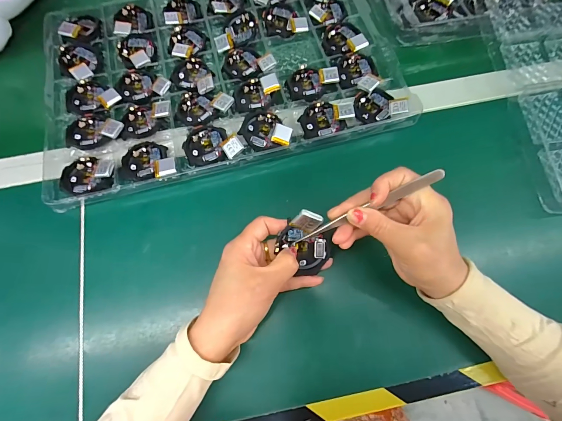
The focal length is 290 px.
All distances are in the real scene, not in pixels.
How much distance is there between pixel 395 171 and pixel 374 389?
0.676ft

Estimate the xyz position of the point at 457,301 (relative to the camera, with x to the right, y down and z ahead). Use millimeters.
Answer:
(142, 73, 234)

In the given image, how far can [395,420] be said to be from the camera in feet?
1.34

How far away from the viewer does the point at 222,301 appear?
0.23 metres

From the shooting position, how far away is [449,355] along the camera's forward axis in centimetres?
27.8

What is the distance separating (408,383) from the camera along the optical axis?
0.28 m

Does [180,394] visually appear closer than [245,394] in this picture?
Yes

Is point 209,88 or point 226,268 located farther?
point 209,88

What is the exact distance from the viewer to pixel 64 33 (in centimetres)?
39.2

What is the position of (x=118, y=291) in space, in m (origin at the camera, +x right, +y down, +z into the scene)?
(-0.170, 0.085, 0.305)

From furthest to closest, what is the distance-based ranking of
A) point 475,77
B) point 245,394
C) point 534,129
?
1. point 475,77
2. point 534,129
3. point 245,394

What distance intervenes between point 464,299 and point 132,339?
0.31 meters

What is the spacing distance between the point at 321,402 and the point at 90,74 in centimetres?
47.5

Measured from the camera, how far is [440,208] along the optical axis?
22.6 centimetres

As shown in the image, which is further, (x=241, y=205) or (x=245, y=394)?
(x=241, y=205)

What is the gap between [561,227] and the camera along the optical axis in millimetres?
324

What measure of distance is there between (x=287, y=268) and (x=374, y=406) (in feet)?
0.53

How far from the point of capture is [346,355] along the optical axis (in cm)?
28.9

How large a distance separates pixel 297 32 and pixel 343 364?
421 mm

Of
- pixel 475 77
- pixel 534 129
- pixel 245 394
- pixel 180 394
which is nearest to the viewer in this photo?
pixel 180 394

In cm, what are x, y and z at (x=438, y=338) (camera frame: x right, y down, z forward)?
(15.3, 12.4, 28.3)

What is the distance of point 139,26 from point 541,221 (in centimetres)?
57.1

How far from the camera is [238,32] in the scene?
0.41 metres
